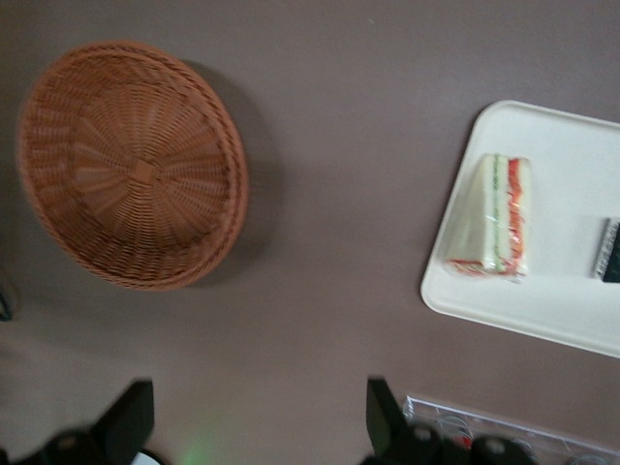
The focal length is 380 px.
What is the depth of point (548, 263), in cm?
45.3
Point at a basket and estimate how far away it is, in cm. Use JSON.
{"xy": [131, 165], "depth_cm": 48.6}
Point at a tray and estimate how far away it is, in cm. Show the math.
Pixel: (572, 194)
Edge pixels: (517, 332), (572, 115)
Size in pixels = √((572 − 517)² + (332 − 115)²) = 224 px
True size ≈ 26.5 cm
Depth = focal length × true size ÷ size in pixels = 380 × 26.5 ÷ 224 = 45.0 cm
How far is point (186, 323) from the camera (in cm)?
54.7
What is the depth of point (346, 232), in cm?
48.0
